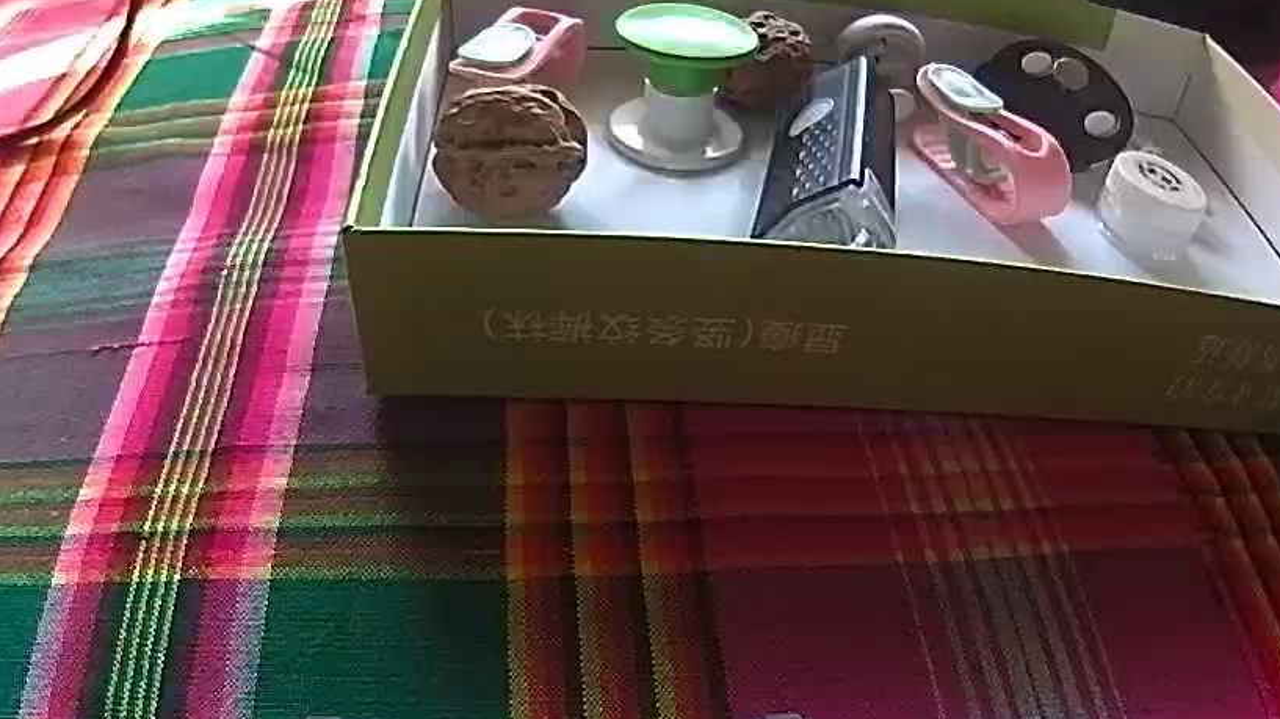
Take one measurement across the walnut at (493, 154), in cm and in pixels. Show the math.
Real span: about 3.1 cm
Edges: (433, 154), (586, 154)
Span in the image = 586 - 433 = 153 px
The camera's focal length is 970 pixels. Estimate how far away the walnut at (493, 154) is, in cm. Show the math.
Distance from the camera = focal length * real span / span in the image = 970 * 3.1 / 153 = 19.7 cm
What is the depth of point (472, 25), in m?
0.25
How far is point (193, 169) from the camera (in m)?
0.22
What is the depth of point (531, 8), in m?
0.23
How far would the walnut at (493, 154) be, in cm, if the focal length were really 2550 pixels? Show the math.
Distance from the camera = focal length * real span / span in the image = 2550 * 3.1 / 153 = 51.7 cm
